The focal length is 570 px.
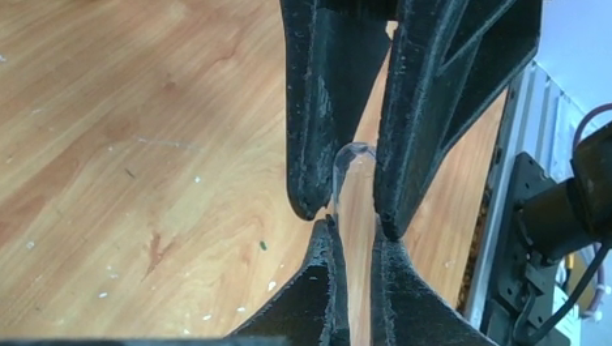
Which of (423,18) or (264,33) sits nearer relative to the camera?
(423,18)

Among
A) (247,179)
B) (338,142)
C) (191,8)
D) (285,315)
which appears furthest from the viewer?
(191,8)

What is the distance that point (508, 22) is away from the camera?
0.499 feet

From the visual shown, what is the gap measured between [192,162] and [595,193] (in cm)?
31.2

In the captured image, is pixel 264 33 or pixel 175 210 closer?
pixel 175 210

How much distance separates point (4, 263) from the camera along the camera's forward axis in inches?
10.58

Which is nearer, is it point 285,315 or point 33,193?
point 285,315

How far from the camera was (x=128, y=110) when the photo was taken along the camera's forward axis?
0.342 meters

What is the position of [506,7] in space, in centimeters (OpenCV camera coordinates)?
(5.0, -4.2, 13.6)

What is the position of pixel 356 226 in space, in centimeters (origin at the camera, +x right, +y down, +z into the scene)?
(1.2, 1.3, 13.6)

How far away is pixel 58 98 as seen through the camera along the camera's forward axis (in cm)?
32.1

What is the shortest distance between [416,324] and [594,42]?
2.412 ft

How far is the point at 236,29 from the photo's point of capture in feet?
1.400

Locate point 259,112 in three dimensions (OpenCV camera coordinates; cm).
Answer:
(-3.2, -4.2, 40.1)

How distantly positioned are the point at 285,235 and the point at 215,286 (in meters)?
0.061

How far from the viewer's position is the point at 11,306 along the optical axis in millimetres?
262

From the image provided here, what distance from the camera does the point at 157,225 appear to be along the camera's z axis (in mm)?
319

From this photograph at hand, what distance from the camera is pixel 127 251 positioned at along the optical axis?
303 mm

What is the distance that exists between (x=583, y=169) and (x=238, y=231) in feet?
0.959

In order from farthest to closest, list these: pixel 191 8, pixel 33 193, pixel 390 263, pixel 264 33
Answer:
pixel 264 33, pixel 191 8, pixel 33 193, pixel 390 263

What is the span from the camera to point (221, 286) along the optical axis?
0.323 m

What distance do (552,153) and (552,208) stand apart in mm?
181

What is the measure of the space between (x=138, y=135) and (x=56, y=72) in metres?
0.055
